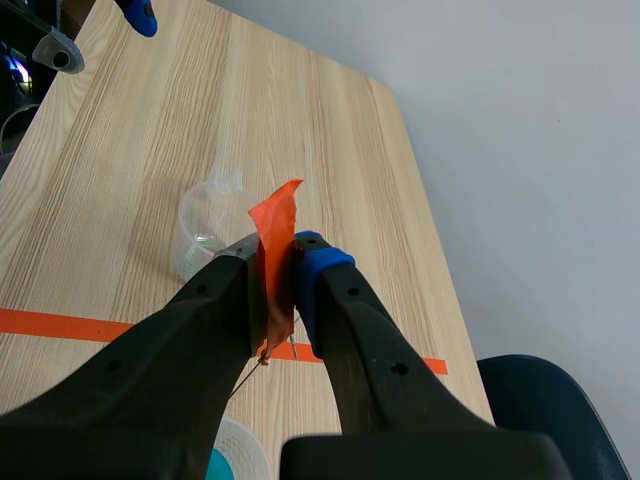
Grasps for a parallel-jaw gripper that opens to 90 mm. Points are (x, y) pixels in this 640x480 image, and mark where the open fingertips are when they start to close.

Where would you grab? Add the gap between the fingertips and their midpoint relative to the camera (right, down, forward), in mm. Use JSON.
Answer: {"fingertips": [[155, 256], [215, 250]], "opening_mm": 65, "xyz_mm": [-150, 17, 424]}

